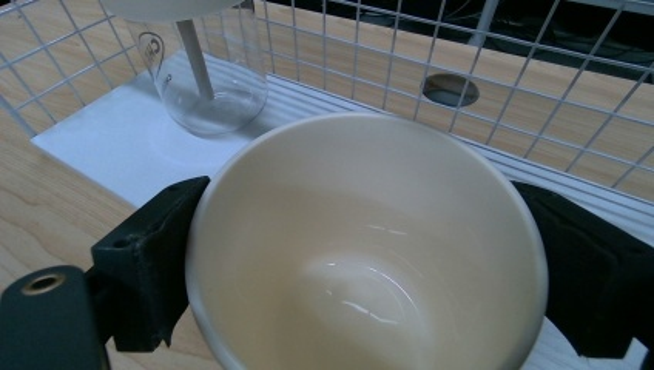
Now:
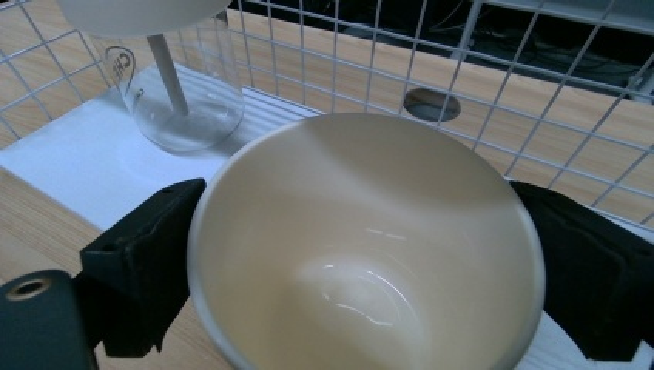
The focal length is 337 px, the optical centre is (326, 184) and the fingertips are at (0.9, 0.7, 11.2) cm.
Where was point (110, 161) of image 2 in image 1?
[140, 143]
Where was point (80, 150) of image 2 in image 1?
[113, 133]
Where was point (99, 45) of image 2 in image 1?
[133, 30]
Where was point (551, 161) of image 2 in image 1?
[571, 142]
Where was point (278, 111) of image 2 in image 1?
[299, 96]
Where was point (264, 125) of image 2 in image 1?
[286, 110]
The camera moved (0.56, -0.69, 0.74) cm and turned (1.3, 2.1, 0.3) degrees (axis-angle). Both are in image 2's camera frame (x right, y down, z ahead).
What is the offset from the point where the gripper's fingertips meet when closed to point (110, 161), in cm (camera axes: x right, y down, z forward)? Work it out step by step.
In image 1: (140, 143)
Lens distortion: small, but the parallax is too slight for a reliable depth
Estimated depth: about 22.0 cm
Right of the camera: about -14.3 cm
Down from the camera: about -1.6 cm
Offset = (right, down, depth) - fingertips = (-14.3, -1.6, 22.0) - (0.9, 0.7, 11.2) = (-15.2, -2.3, 10.8) cm
If I closed now, would that point be between the fingertips? no
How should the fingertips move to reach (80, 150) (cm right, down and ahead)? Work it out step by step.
In image 1: (113, 133)
Lens distortion: small
Without the rotation = (113, 133) rotated by (-1.3, -2.1, -0.3) degrees = (96, 141)
Shift in x = 96 - 80 = 16 px
Pixels from centre = 96 - 326 = -230 px
Depth = (focal length * move right - pixels from centre * move ahead) / shift = (337 * 0.56 - (-230) * 0.74) / 16 = (188.72 - (-170.2)) / 16 = 358.92 / 16 = 22.4 cm
Right of the camera: about -16.5 cm
Down from the camera: about -2.3 cm
Offset = (right, down, depth) - fingertips = (-16.5, -2.3, 22.4) - (0.9, 0.7, 11.2) = (-17.4, -3.0, 11.2) cm
If I closed now, would that point be between the fingertips? no
